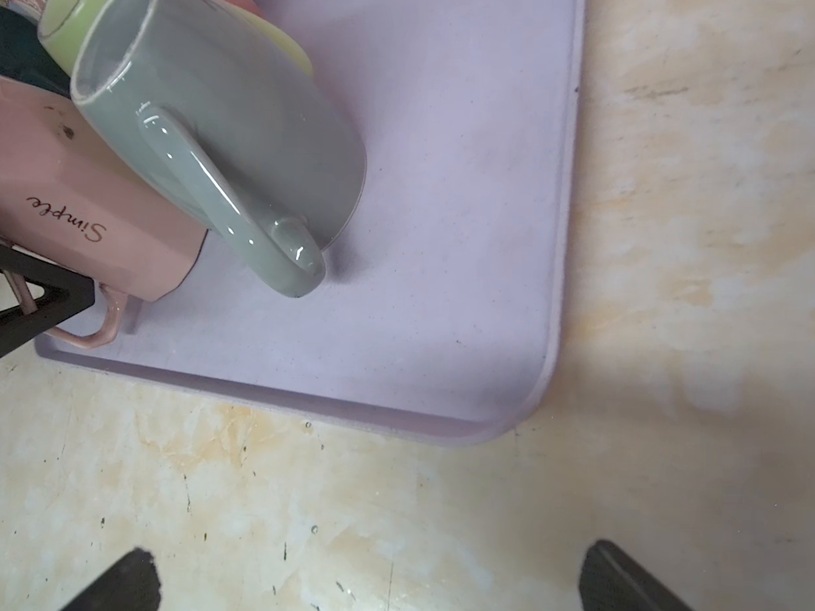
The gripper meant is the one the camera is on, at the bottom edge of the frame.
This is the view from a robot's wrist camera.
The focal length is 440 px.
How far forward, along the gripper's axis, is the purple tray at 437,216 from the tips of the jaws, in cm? 12.4 cm
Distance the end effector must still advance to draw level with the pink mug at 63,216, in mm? 156 mm
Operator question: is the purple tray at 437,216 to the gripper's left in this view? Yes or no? No
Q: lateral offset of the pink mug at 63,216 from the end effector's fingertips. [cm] 15.5 cm left
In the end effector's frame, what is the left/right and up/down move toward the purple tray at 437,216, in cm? 2.7 cm right / 4.2 cm up
